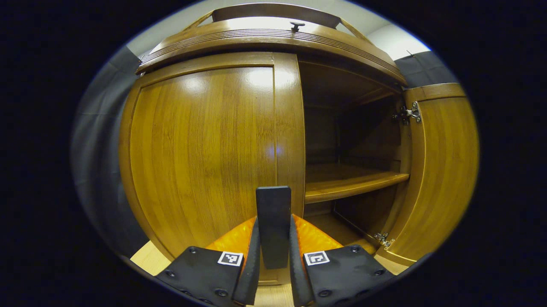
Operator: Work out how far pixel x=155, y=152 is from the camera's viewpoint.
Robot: ~12.9 centimeters
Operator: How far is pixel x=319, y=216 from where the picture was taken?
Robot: ~52.1 centimeters
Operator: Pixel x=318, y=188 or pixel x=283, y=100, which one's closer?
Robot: pixel x=283, y=100
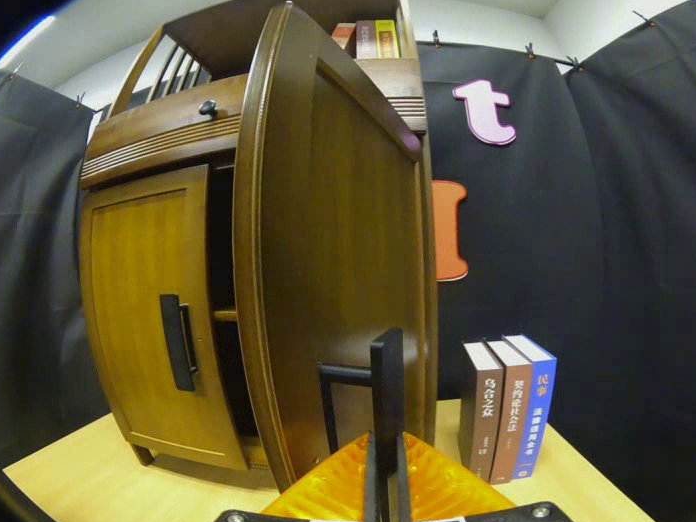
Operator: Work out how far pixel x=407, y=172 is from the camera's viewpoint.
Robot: ~33.9 centimeters
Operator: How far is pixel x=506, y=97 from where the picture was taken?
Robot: ~86.7 centimeters
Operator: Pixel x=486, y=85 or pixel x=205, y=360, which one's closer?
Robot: pixel x=205, y=360
